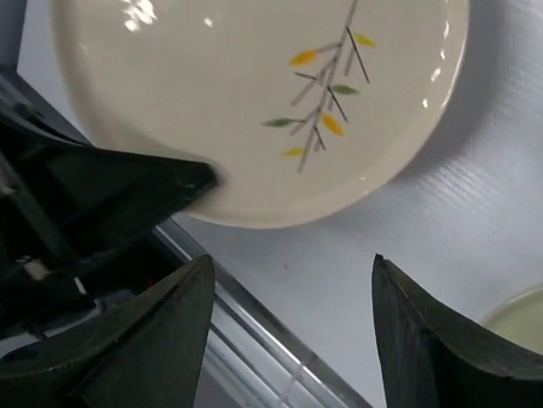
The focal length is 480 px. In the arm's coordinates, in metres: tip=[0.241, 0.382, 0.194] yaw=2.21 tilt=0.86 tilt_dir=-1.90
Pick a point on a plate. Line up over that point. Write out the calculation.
Plate: at (283, 52)
Going straight down, the gripper lands at: (462, 189)
Offset right in the image ≈ -0.071 m
Offset up in the image ≈ 0.077 m
Image right, in the arm's axes = (cos(yaw), sin(yaw)) = (cos(2.21), sin(2.21)) = (-0.597, 0.803)
Image up, in the arm's axes = (-sin(yaw), cos(yaw)) = (-0.803, -0.597)
Move = offset right × image right + offset up × image up = -0.071 × (-0.597, 0.803) + 0.077 × (-0.803, -0.597) = (-0.019, -0.103) m
New position = tip + move = (0.241, 0.382) + (-0.019, -0.103) = (0.222, 0.279) m
Distance to move = √((-0.019)² + (-0.103)²) = 0.105 m
Already lined up (within 0.02 m)? 0.105 ≥ 0.02, so no
